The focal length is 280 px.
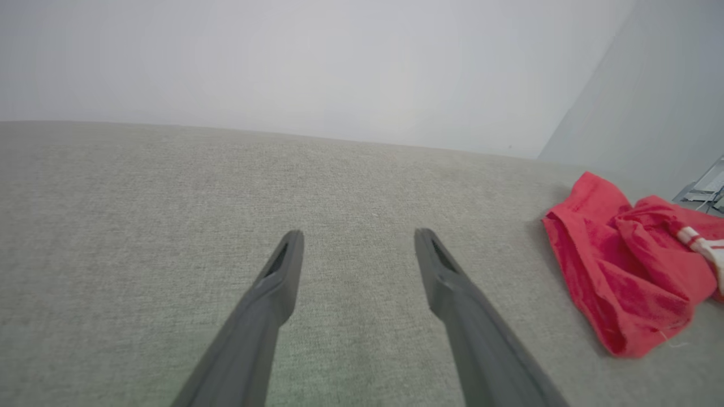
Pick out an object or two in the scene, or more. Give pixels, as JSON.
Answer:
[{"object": "garment", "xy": [617, 265]}]

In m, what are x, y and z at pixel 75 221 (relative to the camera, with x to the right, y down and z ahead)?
(-0.182, 0.017, 0.173)

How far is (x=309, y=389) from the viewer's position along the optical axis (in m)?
0.125

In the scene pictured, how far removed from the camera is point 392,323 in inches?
6.12

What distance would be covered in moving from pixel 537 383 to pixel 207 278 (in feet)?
0.524

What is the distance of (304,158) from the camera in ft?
0.932

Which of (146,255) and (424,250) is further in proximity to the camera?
(146,255)

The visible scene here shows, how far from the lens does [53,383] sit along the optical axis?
0.107 m

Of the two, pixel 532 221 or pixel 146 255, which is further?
pixel 532 221

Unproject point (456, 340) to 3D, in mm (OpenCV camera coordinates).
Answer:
(25, 37, 70)

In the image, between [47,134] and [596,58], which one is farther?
[596,58]

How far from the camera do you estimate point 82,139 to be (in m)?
0.254

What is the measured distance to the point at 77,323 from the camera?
0.127 meters

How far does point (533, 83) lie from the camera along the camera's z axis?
1.924 ft

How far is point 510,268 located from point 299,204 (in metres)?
0.167

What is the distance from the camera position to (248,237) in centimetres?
18.5

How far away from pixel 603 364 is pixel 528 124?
0.611 meters

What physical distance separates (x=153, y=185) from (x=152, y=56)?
292 millimetres
